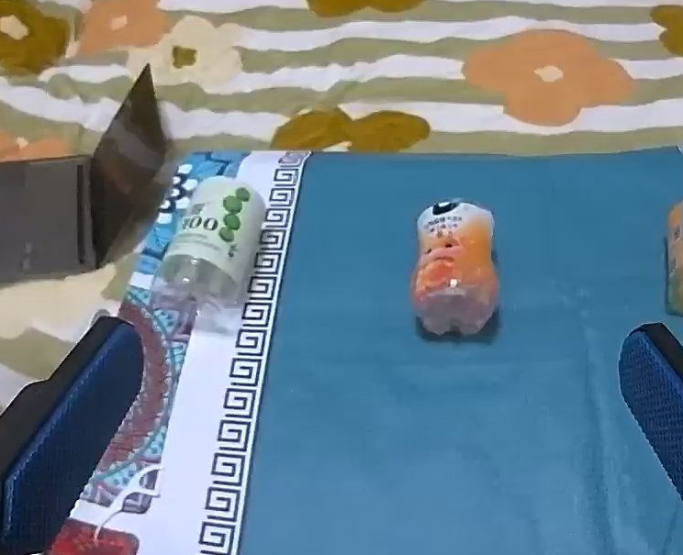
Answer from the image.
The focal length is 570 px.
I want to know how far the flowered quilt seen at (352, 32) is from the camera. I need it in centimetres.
~99.3 cm.

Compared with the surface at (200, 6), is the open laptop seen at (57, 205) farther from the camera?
No.

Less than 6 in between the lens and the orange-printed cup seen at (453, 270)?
No.

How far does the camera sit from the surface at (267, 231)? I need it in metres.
~0.480 m.

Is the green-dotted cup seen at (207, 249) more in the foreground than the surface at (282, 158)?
Yes.

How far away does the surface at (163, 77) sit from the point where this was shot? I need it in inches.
~38.7 in.

